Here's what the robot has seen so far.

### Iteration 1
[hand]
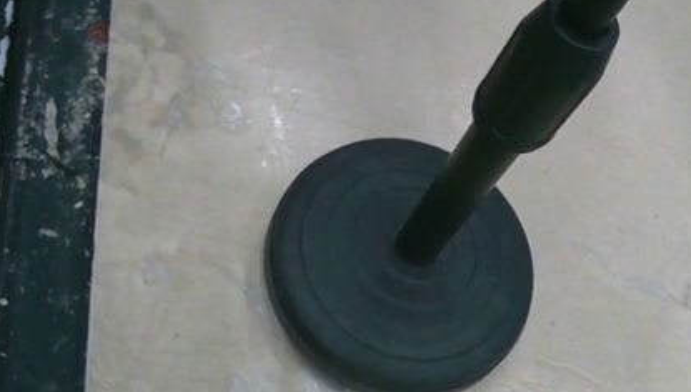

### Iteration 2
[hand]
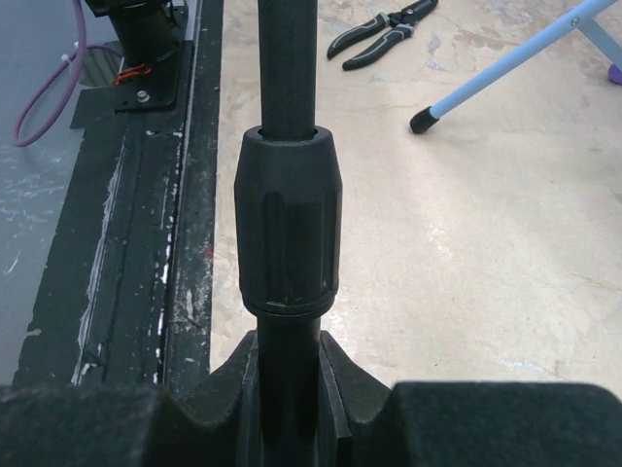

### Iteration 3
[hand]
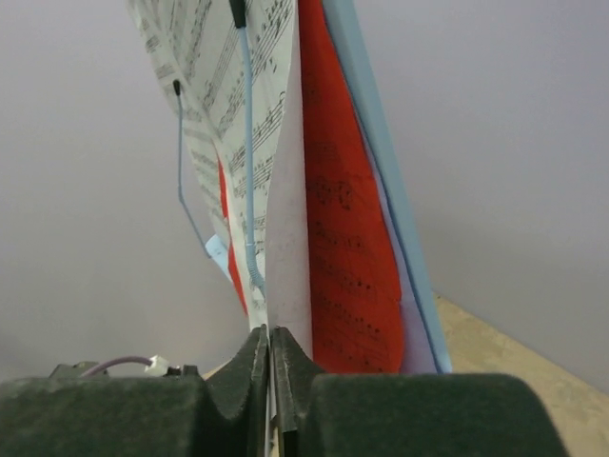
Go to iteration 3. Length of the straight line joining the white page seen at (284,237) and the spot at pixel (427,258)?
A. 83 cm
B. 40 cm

A

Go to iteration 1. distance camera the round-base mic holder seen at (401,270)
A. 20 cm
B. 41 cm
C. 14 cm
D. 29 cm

D

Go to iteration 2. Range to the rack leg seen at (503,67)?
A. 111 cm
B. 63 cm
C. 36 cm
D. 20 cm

C

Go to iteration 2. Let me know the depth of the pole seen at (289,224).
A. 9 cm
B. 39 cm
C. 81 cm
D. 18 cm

A

